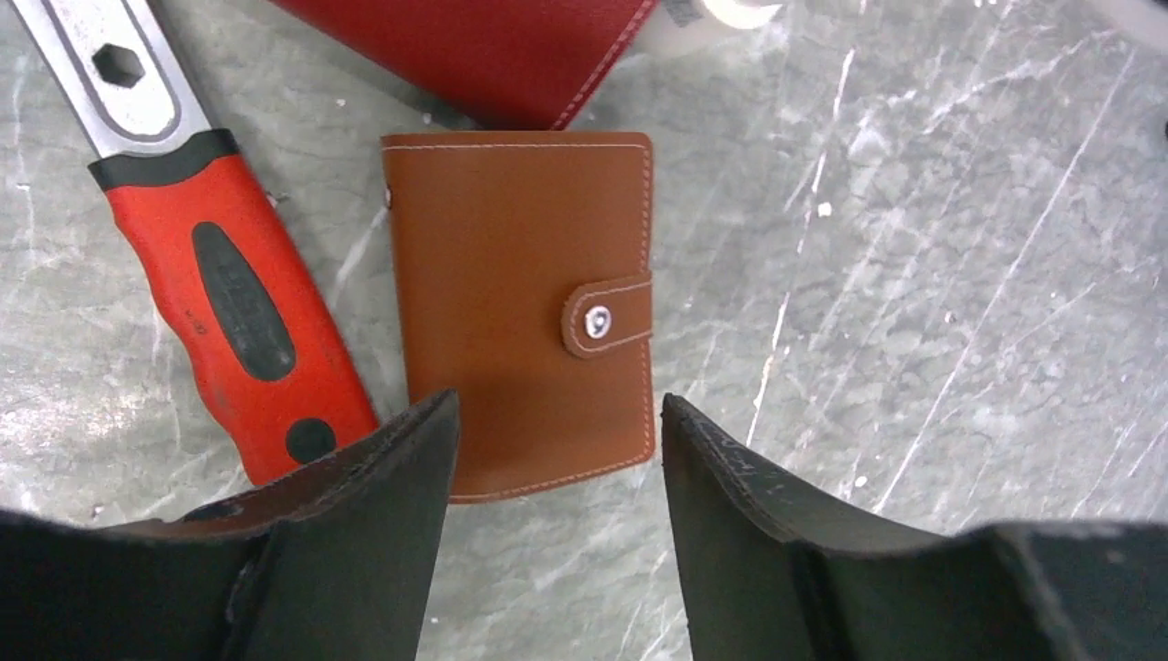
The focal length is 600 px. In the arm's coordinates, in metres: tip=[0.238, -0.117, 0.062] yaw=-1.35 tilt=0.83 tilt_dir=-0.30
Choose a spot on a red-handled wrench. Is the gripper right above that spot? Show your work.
Red-handled wrench: at (241, 311)
Spot straight below the gripper: (523, 382)
Error right in the picture ≈ -0.069 m
Error up in the picture ≈ 0.024 m
Picture right, in the arm's axes = (cos(yaw), sin(yaw)) = (cos(-1.35), sin(-1.35)) = (0.219, -0.976)
Picture up, in the arm's axes = (-sin(yaw), cos(yaw)) = (0.976, 0.219)
Move = error right × picture right + error up × picture up = -0.069 × (0.219, -0.976) + 0.024 × (0.976, 0.219) = (0.008, 0.073) m
Target = tip + move = (0.238, -0.117) + (0.008, 0.073) = (0.246, -0.044) m
Length of the move = √(0.008² + 0.073²) = 0.073 m
Lined up (within 0.02 m)? 0.073 ≥ 0.02, so no
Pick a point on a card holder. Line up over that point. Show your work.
Card holder: at (517, 289)
Spot straight below the gripper: (523, 382)
Error right in the picture ≈ -0.001 m
Error up in the picture ≈ 0.027 m
Picture right, in the arm's axes = (cos(yaw), sin(yaw)) = (cos(-1.35), sin(-1.35)) = (0.219, -0.976)
Picture up, in the arm's axes = (-sin(yaw), cos(yaw)) = (0.976, 0.219)
Move = error right × picture right + error up × picture up = -0.001 × (0.219, -0.976) + 0.027 × (0.976, 0.219) = (0.026, 0.007) m
Target = tip + move = (0.238, -0.117) + (0.026, 0.007) = (0.264, -0.110) m
Length of the move = √(0.026² + 0.007²) = 0.027 m
Lined up already (within 0.02 m)? 0.027 ≥ 0.02, so no
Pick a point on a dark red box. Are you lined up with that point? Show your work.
Dark red box: at (481, 42)
Spot straight below the gripper: (523, 382)
Error right in the picture ≈ -0.013 m
Error up in the picture ≈ 0.086 m
Picture right, in the arm's axes = (cos(yaw), sin(yaw)) = (cos(-1.35), sin(-1.35)) = (0.219, -0.976)
Picture up, in the arm's axes = (-sin(yaw), cos(yaw)) = (0.976, 0.219)
Move = error right × picture right + error up × picture up = -0.013 × (0.219, -0.976) + 0.086 × (0.976, 0.219) = (0.081, 0.032) m
Target = tip + move = (0.238, -0.117) + (0.081, 0.032) = (0.319, -0.085) m
Length of the move = √(0.081² + 0.032²) = 0.087 m
Lined up (within 0.02 m)? 0.087 ≥ 0.02, so no
